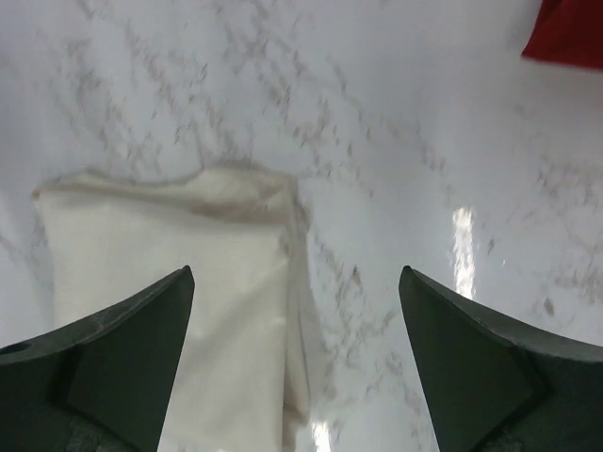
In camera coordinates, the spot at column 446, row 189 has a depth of 24.3 centimetres.
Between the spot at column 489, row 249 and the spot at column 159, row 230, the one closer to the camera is the spot at column 489, row 249.
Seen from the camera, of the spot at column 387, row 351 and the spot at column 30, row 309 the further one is the spot at column 30, row 309.
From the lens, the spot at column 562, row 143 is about 21.8 centimetres away.
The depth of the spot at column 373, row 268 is 26.9 centimetres.
